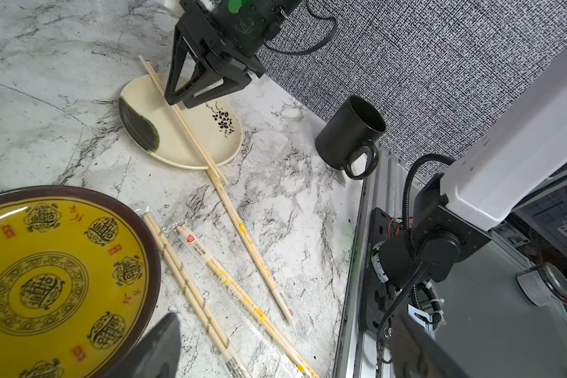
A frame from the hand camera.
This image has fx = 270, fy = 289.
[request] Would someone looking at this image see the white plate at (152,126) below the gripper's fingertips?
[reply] no
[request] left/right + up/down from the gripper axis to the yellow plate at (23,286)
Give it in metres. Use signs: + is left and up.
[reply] (0.179, -0.063)
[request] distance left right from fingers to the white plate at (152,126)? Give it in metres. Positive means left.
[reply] 0.150
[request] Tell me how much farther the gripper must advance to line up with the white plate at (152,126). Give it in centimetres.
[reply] 24.1
